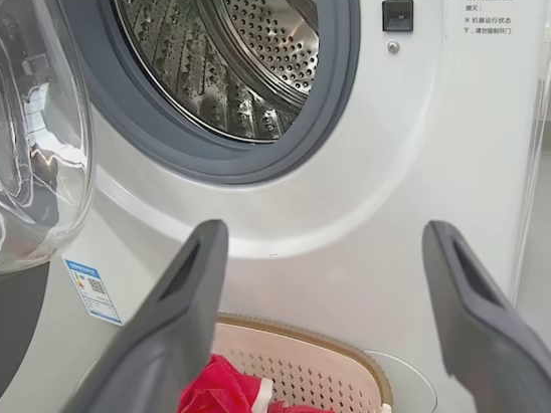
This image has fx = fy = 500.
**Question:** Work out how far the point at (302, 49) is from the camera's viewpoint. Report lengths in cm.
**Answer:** 70.5

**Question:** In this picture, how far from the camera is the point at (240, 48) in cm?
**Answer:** 72.0

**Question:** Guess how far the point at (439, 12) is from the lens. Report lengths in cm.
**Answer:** 29.0

